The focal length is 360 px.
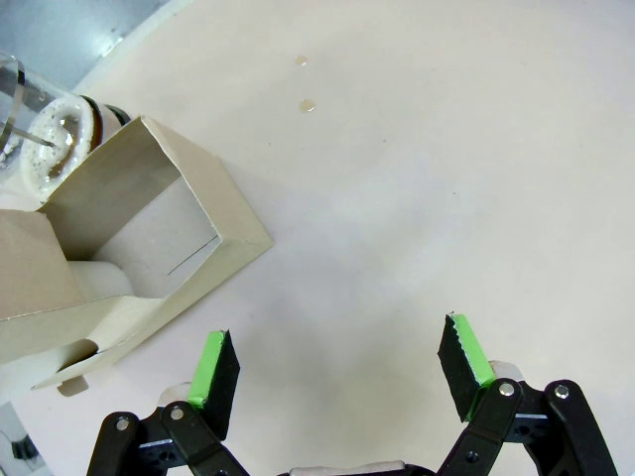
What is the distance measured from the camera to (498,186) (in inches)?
9.00

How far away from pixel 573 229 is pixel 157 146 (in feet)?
0.963

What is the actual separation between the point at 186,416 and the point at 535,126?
0.278m

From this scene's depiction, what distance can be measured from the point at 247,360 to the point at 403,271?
127mm

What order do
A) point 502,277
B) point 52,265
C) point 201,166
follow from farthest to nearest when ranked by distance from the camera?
point 502,277 > point 201,166 > point 52,265

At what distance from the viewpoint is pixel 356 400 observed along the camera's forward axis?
0.235 meters

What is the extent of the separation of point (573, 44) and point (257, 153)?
292 mm

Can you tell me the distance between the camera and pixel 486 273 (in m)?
0.227

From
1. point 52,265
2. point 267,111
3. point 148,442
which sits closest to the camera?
point 148,442

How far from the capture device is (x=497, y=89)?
231 mm

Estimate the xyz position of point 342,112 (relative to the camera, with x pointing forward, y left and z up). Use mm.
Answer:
(248, -18, 94)

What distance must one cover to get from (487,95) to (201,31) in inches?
9.65

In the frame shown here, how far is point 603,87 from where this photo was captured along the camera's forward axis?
0.708 feet

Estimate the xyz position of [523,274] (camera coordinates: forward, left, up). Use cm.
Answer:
(22.3, -14.4, -2.2)

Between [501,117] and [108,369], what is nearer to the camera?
[501,117]

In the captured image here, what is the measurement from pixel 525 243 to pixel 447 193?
67 mm

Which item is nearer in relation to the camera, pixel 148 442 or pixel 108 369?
pixel 148 442

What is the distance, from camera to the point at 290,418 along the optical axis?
0.791 ft

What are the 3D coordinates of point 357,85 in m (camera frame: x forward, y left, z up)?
(0.247, -0.030, 0.116)

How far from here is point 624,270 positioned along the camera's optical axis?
20.8 centimetres

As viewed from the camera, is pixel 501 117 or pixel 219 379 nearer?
pixel 219 379

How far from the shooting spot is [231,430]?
9.72 inches

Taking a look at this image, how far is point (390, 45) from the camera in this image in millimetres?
245
